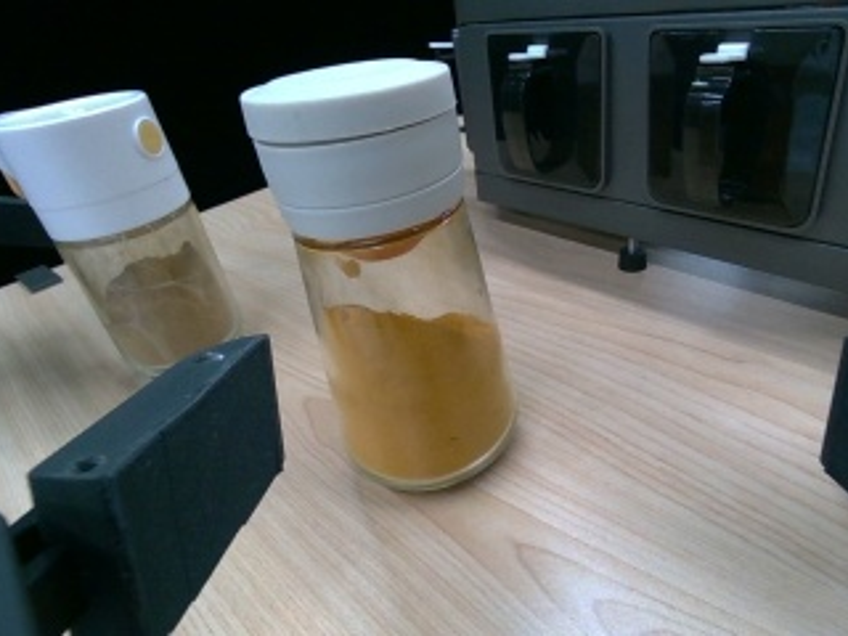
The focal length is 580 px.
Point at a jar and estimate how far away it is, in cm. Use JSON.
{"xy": [353, 128], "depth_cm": 13.5}
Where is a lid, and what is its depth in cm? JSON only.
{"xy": [80, 152], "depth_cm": 21.7}
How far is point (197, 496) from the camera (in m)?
0.071
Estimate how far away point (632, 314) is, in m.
0.281
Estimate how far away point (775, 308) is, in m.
0.267
